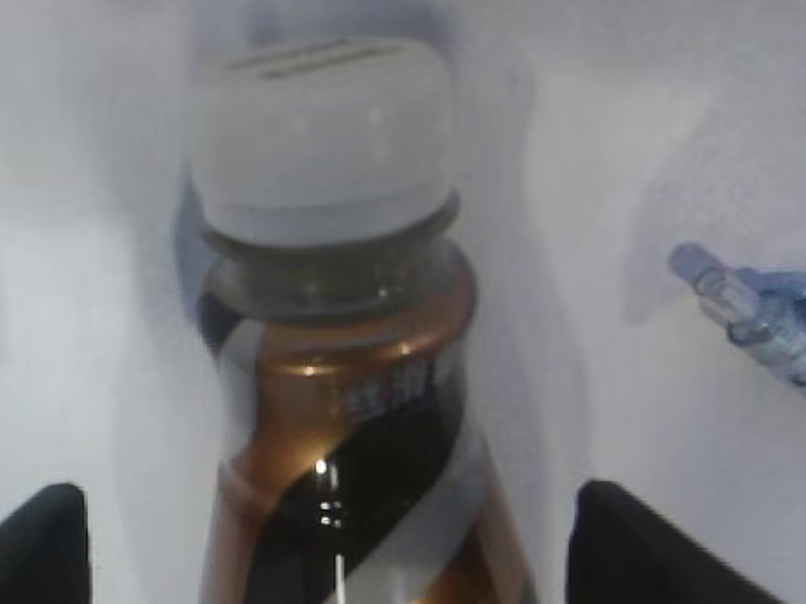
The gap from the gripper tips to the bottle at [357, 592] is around 0.01 metres.
